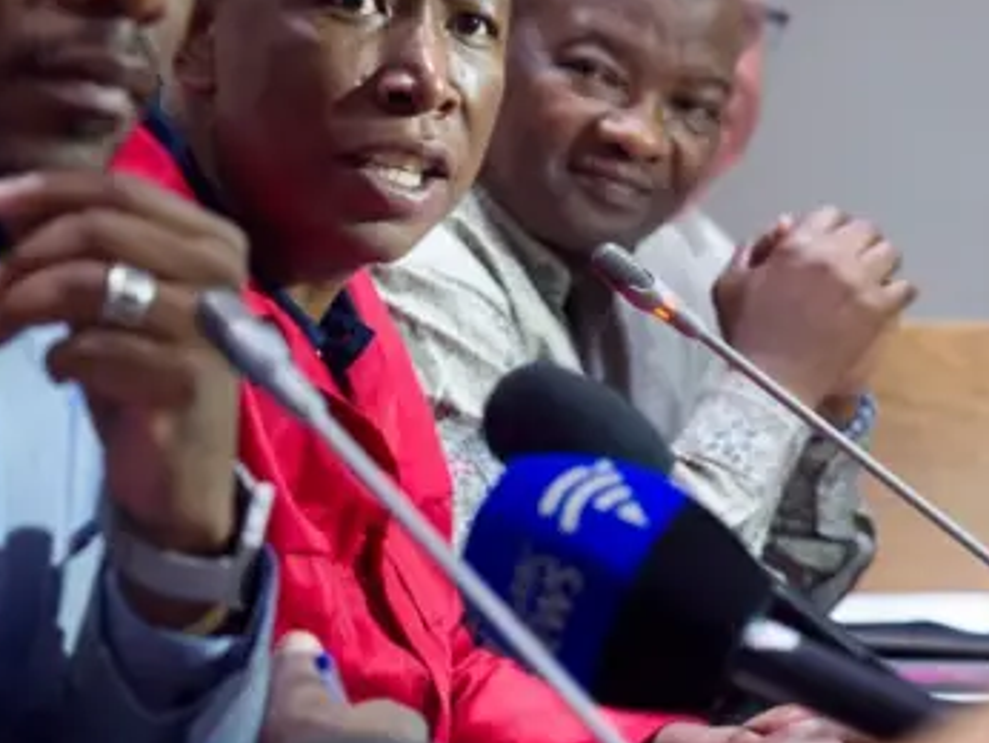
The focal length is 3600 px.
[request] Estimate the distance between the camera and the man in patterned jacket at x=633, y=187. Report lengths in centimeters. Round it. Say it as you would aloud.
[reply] two hundred fifty-seven centimetres
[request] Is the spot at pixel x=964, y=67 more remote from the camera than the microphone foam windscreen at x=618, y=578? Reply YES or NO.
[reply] YES
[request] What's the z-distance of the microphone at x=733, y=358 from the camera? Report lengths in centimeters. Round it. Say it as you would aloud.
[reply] two hundred eighteen centimetres
